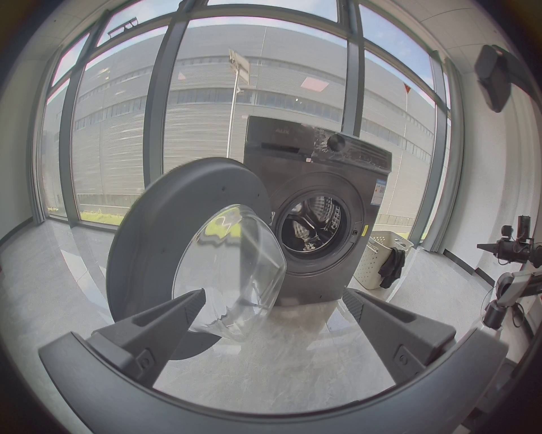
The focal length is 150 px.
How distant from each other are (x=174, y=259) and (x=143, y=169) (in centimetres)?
111.5

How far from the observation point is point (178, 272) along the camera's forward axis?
0.177 m

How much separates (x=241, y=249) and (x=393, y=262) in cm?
91.7

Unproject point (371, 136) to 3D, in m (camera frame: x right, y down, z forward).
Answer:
(0.884, -0.704, 1.031)

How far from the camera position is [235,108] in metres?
0.890

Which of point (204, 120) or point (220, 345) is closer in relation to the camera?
point (220, 345)

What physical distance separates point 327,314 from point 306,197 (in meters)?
0.661

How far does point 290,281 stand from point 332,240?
27.3 centimetres

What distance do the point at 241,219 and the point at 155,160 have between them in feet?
3.580

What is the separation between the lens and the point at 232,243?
0.259 metres

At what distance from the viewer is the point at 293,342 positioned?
53.4cm

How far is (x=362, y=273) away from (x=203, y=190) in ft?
3.662

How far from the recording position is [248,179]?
0.952ft

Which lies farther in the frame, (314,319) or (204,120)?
(204,120)

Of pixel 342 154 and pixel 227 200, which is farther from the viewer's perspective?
pixel 342 154

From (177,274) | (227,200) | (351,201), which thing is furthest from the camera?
(351,201)

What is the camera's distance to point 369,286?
840 mm

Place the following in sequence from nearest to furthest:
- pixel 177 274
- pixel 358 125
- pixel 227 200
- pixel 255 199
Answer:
pixel 177 274 → pixel 227 200 → pixel 255 199 → pixel 358 125

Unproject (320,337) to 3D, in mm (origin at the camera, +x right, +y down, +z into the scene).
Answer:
(237, 575, 556)

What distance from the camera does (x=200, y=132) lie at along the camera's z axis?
92.6 centimetres

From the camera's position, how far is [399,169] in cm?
119.4

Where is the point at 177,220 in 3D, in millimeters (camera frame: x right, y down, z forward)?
(-116, 5, 166)

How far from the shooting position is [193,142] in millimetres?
945
